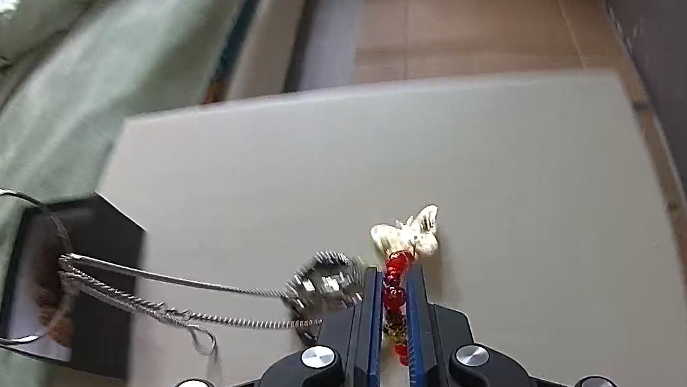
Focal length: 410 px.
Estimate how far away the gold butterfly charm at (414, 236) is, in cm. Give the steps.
True span ≈ 3.7 cm
Edge pixels: (377, 250), (436, 228)
Span in the image = √((436 − 377)² + (250 − 228)²) = 63 px
Distance = focal length × true span / span in the image = 410 × 3.7 / 63 = 24.1 cm
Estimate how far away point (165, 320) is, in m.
0.231
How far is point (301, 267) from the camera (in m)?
0.241
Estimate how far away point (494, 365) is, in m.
0.074
